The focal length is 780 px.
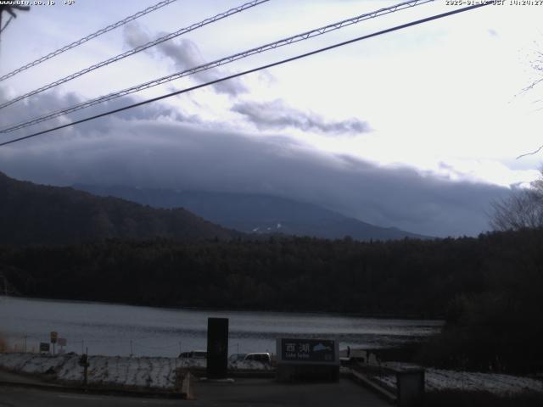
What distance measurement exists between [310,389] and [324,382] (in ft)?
7.14

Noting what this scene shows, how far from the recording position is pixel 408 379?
781 inches

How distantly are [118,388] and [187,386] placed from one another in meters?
2.13

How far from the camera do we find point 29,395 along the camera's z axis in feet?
71.1

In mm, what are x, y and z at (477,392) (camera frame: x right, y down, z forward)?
(5588, 5127, 21094)

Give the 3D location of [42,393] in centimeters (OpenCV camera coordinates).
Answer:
(-664, 551, 2256)

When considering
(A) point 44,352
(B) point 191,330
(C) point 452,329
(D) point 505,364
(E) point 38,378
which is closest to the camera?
(E) point 38,378

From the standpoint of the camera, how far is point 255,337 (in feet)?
230

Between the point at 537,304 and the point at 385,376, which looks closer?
the point at 385,376

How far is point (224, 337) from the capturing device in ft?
86.3

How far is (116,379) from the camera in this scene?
25281 millimetres

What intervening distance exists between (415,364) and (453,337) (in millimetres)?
4513

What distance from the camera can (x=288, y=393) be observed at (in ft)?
80.0

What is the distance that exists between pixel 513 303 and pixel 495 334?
2.69m

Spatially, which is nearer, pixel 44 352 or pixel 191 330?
pixel 44 352

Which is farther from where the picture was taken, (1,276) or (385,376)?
(1,276)

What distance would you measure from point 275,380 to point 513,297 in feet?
76.9

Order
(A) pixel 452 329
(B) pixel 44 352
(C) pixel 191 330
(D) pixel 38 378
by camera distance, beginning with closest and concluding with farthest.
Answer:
(D) pixel 38 378 < (B) pixel 44 352 < (A) pixel 452 329 < (C) pixel 191 330

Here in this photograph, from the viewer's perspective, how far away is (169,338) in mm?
67375

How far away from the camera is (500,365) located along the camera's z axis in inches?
1738

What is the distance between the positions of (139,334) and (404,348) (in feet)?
77.8

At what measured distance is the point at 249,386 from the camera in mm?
26109

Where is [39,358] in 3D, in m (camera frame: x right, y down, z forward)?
(-9.13, 6.09, 30.55)
